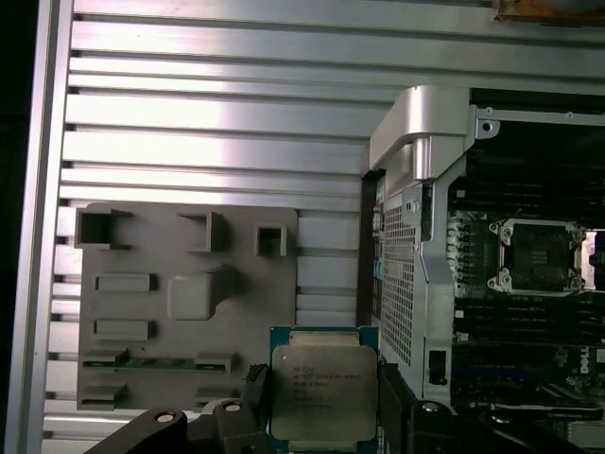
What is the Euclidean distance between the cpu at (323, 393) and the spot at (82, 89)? 0.408 m
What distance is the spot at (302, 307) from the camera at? 0.387 m
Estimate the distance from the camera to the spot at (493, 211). 0.372 m
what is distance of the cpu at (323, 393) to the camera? 0.150 m
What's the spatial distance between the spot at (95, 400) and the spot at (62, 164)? 0.243 m
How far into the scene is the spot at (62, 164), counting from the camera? 0.392 m
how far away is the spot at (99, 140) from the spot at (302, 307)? 0.276 m
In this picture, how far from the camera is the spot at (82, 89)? 0.396 m
